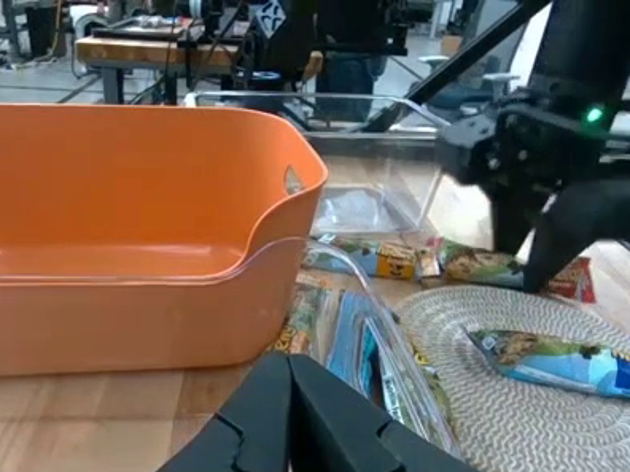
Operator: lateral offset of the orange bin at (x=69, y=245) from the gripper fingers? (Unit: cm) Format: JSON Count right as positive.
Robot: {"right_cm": -16.4}
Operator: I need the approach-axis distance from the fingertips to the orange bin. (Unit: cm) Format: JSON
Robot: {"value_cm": 33.1}
